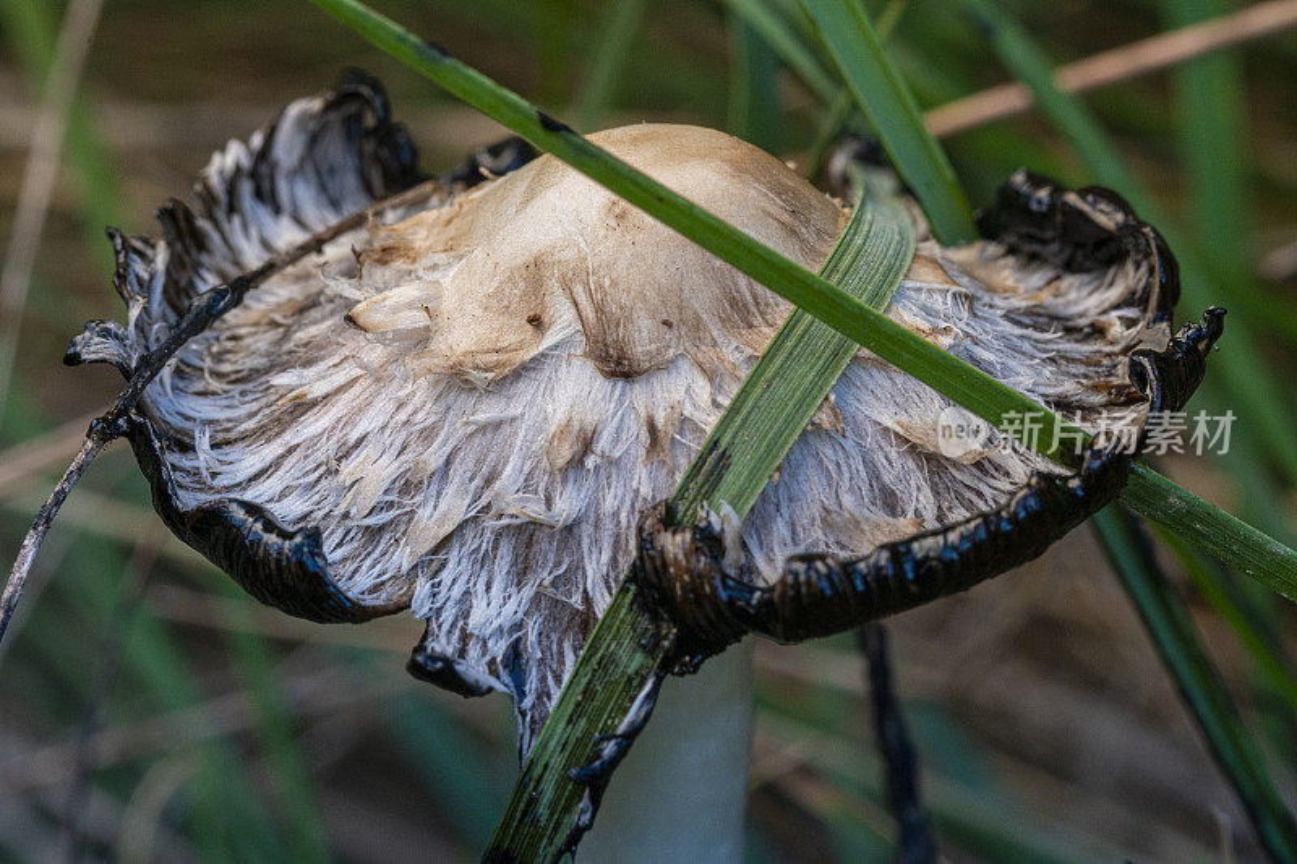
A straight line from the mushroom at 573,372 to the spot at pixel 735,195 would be 0.015 m long.
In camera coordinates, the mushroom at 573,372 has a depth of 0.108 m.
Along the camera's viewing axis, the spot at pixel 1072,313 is 0.123 m out.
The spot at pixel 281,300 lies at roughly 0.128 m from the camera.
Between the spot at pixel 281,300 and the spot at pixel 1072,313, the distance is 0.055 m.
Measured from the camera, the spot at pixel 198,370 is 0.123 m away.
